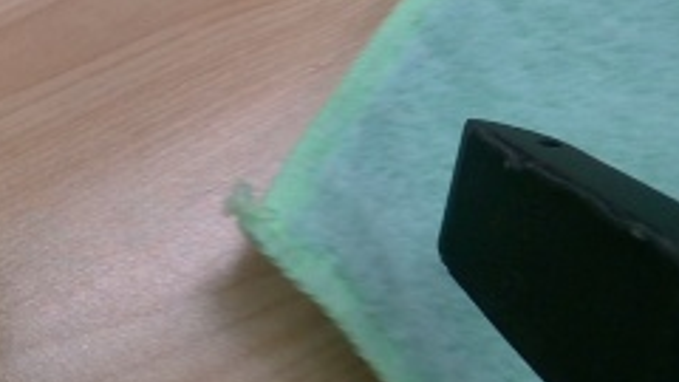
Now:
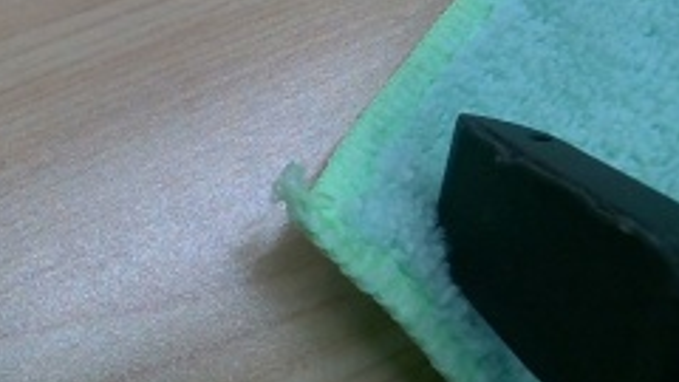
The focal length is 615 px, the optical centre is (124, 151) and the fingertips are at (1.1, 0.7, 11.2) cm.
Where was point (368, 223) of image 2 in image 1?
[307, 232]
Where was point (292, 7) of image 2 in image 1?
[225, 63]
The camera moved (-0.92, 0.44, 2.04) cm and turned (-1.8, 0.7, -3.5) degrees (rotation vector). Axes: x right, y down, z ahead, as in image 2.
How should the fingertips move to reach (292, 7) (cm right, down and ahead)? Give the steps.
Same point in image 1: (225, 63)
Lens distortion: small
Corrected for the turn = (225, 63) rotated by (1.8, -0.7, 3.5) degrees = (224, 50)
Shift in x = 224 - 292 = -68 px
Pixels from centre = 224 - 124 = 100 px
Depth = (focal length * move right - pixels from centre * move ahead) / shift = (615 * (-0.92) - 100 * 2.04) / (-68) = (-565.8 - 204) / (-68) = -769.8 / (-68) = 11.3 cm
Right of the camera = (x - centre x) * depth / focal length = (292 - 124) * 11.3 / 615 = 3.1 cm
Down from the camera = (y - centre y) * depth / focal length = (7 - 151) * 11.3 / 615 = -2.6 cm
Offset = (right, down, depth) - fingertips = (3.1, -2.6, 11.3) - (1.1, 0.7, 11.2) = (2.0, -3.3, 0.1) cm
Would closing now pinch that exact spot? no
